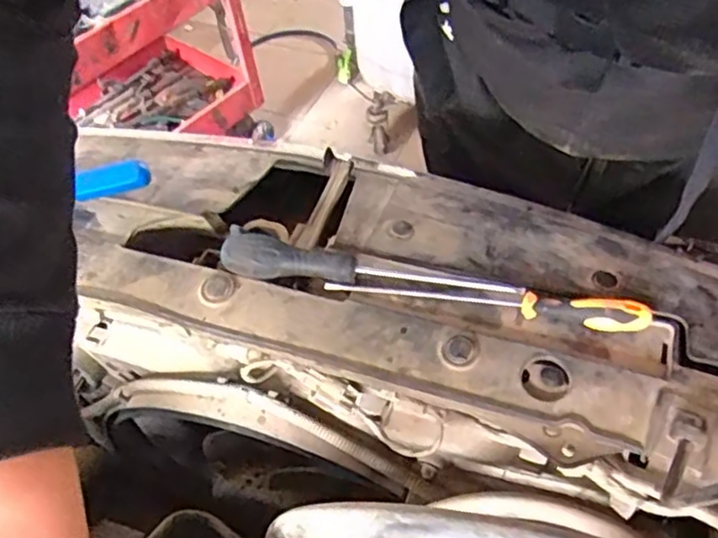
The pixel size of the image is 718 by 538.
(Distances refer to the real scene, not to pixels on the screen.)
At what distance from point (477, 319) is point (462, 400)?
67 mm

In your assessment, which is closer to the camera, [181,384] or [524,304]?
[524,304]

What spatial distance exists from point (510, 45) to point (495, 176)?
29.8 cm

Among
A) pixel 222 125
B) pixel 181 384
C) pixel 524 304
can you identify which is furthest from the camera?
pixel 222 125

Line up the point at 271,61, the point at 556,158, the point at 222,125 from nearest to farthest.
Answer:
1. the point at 556,158
2. the point at 222,125
3. the point at 271,61

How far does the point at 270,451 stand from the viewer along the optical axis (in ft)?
2.217

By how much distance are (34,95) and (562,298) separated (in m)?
0.350

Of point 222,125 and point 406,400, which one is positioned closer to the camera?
point 406,400

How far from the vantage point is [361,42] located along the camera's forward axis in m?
1.697

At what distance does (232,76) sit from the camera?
179.2 centimetres

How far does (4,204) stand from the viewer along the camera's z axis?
0.839 ft

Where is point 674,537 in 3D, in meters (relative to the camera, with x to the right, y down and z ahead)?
(0.273, 0.232, 0.583)

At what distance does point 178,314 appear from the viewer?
0.511 m

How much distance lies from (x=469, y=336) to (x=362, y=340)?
0.075 meters

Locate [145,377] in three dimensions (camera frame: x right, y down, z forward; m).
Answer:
(-0.194, 0.098, 0.612)

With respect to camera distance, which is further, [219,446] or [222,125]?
[222,125]

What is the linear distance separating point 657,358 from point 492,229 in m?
0.154

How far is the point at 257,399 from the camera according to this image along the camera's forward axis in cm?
55.7

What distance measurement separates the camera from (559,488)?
53.7cm

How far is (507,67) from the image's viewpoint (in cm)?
45.4

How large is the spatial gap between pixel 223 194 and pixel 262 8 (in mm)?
1776

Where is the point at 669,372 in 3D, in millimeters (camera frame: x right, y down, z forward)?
(206, 69, 447)

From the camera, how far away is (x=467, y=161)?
0.733 meters
